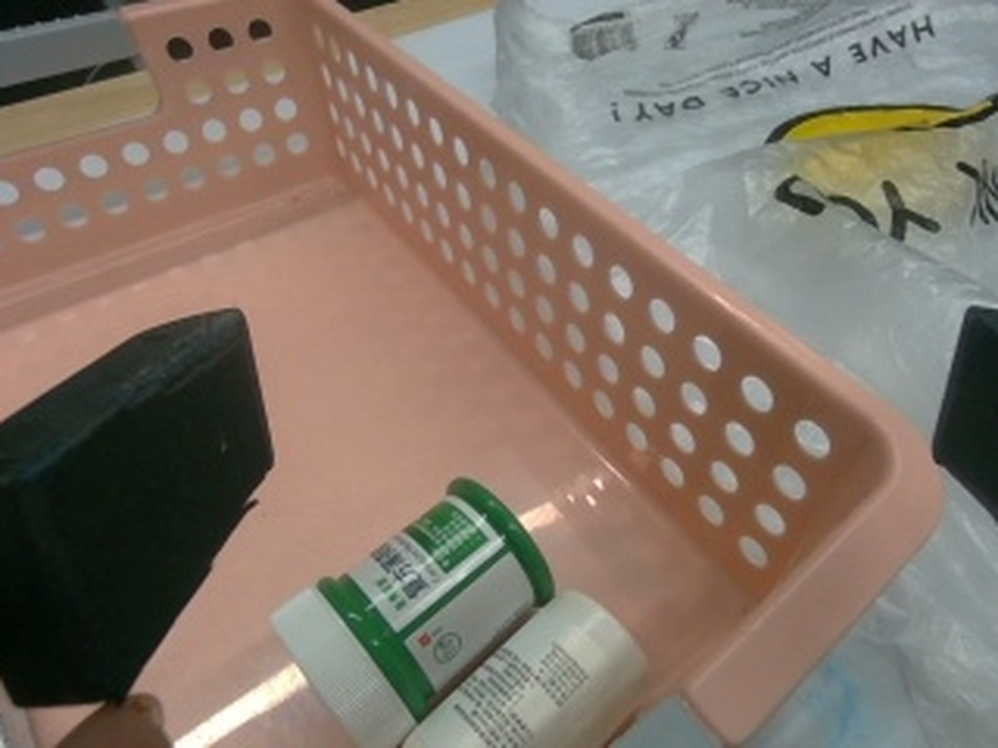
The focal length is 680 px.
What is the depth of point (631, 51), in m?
0.395
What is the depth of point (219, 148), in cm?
27.2
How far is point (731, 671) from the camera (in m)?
0.095
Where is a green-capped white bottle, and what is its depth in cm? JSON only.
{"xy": [416, 609], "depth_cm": 14.6}
